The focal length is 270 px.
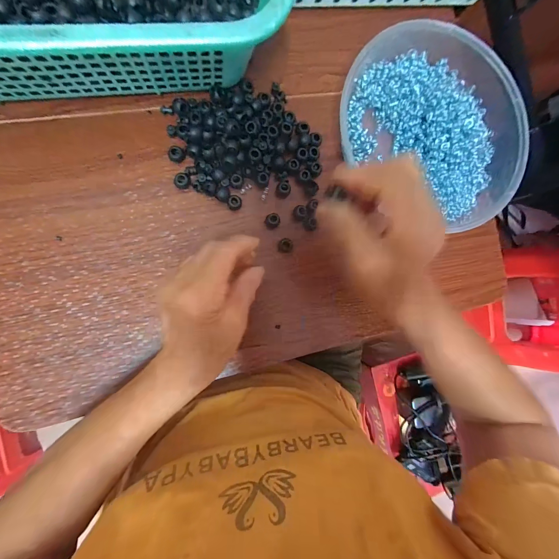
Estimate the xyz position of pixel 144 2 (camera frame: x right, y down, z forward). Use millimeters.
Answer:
(-107, -218, 212)

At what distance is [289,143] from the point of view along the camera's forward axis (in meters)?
0.287

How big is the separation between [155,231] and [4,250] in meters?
0.131

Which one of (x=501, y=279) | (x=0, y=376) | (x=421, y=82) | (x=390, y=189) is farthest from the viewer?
(x=501, y=279)

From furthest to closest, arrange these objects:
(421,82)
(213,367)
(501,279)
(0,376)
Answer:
(501,279) → (421,82) → (0,376) → (213,367)

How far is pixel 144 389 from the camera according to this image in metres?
0.203

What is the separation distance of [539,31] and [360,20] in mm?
270

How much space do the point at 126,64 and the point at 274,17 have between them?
12.4 cm

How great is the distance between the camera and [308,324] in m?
0.302

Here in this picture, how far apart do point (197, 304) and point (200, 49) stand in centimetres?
20.3

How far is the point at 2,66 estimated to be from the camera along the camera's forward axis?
19.7 cm

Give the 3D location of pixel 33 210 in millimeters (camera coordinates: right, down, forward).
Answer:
(-231, -65, 253)

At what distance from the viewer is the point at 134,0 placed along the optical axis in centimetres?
20.7

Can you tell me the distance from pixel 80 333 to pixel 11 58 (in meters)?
0.221

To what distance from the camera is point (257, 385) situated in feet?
1.031

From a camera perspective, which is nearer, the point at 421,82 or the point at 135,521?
the point at 135,521

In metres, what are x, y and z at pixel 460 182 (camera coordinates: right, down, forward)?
(0.202, -0.109, 0.301)

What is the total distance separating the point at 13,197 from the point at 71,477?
0.245 metres

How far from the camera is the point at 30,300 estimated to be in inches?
9.95

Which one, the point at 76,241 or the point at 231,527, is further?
the point at 76,241

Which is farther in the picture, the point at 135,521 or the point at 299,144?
the point at 299,144

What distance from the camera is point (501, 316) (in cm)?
74.8

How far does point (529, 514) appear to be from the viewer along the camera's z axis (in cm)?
17.0
